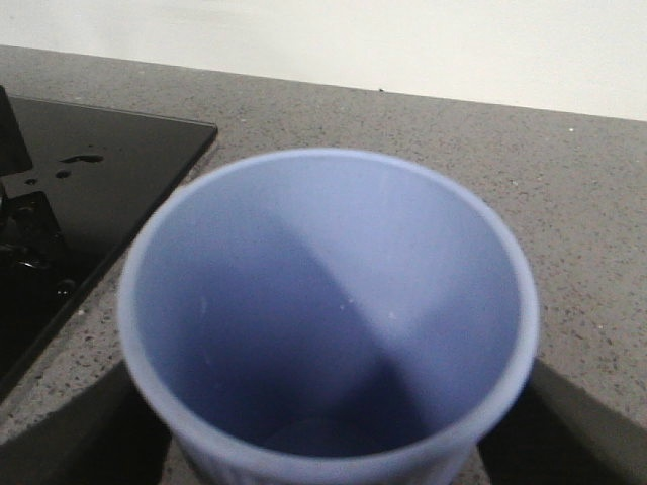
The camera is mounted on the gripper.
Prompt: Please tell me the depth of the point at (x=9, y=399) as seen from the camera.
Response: 18.8cm

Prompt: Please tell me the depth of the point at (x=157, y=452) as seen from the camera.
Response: 9.9cm

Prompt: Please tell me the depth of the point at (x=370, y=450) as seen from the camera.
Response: 15.4cm

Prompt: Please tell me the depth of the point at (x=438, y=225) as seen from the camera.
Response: 10.7cm

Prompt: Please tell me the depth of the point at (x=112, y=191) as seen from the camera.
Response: 28.1cm

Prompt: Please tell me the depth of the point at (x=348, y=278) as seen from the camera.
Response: 13.0cm

